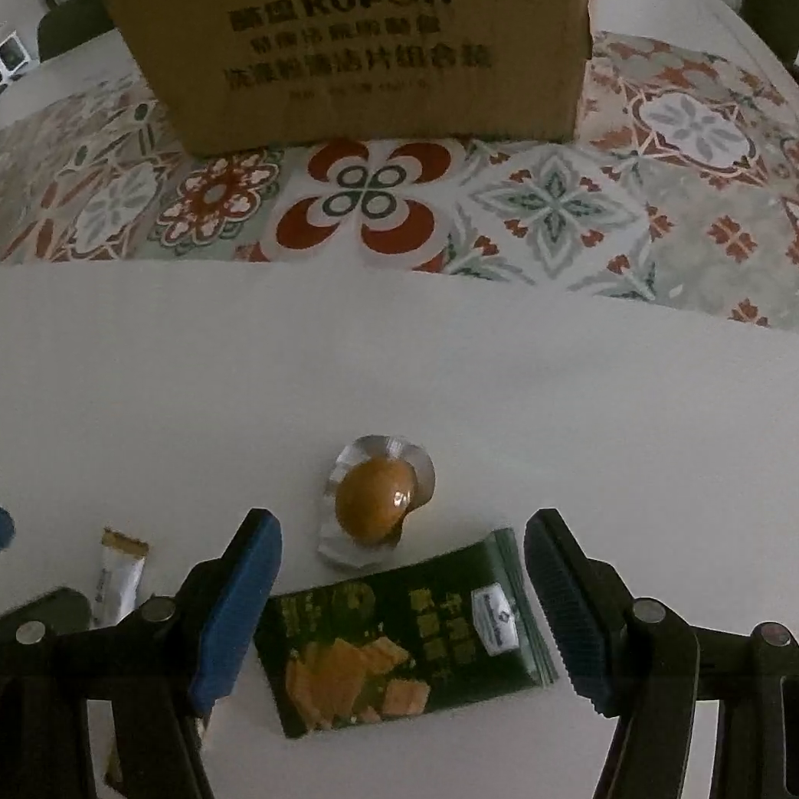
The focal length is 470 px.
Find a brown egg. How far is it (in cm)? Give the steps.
Location: (377, 492)
Opposite edges: (346, 531), (403, 460)
Apparent size = √((403 - 346)² + (531 - 460)²) = 91 px
Actual size ≈ 2.8 cm
Distance = focal length · actual size / apparent size = 470 · 2.8 / 91 = 14.5 cm
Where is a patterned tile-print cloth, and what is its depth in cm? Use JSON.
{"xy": [692, 194], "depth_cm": 19.0}
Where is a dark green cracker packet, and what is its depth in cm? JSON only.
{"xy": [436, 633], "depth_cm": 12.2}
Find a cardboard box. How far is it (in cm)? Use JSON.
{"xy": [397, 1], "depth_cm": 14.9}
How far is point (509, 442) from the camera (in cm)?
15.5
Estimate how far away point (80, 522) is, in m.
0.16
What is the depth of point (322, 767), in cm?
11.6
